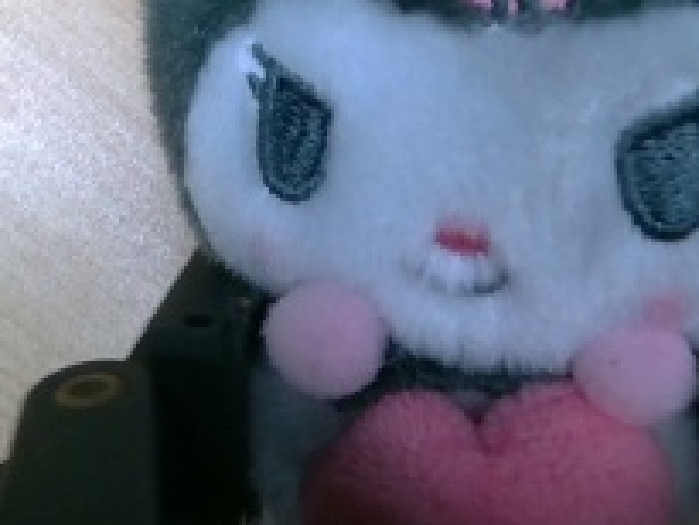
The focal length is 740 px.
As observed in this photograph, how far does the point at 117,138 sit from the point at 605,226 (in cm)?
7.1

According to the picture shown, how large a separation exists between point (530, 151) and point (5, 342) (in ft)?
0.283

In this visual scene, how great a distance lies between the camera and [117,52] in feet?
0.345

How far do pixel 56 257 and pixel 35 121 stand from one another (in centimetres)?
2.0

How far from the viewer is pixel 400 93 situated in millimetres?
65

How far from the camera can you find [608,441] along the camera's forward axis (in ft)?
0.232

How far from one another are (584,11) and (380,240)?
0.027 m

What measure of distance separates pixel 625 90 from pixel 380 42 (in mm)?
22

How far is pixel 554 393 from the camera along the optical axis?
0.240 feet

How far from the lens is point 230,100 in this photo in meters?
0.070

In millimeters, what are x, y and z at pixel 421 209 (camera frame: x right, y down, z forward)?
(7, -5, 69)

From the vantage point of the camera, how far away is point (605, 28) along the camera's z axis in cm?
6.1

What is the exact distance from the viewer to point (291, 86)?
0.067 metres

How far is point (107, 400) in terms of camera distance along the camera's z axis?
0.071 meters

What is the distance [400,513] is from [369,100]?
3.8 centimetres

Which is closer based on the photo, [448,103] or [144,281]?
[448,103]

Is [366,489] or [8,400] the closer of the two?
[366,489]

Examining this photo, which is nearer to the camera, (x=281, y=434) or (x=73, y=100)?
(x=281, y=434)

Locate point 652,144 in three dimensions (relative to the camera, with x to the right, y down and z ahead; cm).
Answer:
(2.7, -1.0, 6.4)

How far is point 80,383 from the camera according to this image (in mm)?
74

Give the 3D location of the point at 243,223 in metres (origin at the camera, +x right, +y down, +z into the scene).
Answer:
(-0.010, -0.004, 0.075)
